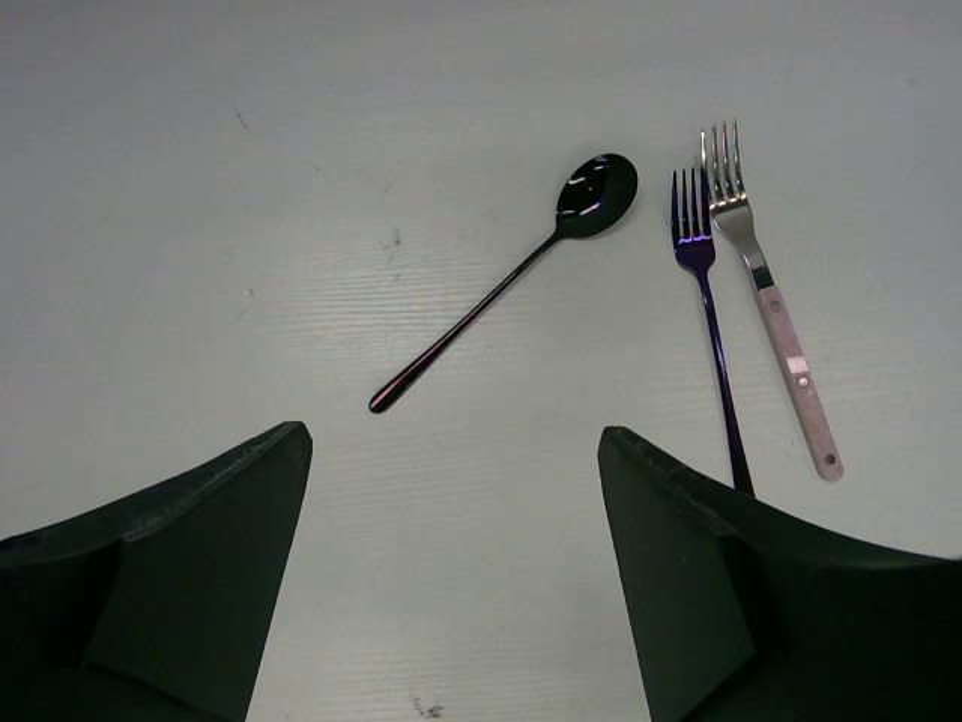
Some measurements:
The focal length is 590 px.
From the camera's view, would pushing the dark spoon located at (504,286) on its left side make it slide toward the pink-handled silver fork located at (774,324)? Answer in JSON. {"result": "yes"}
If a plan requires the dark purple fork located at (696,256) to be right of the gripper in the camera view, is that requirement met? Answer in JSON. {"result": "yes"}
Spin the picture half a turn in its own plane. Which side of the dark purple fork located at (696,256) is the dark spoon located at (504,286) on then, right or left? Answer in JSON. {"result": "right"}
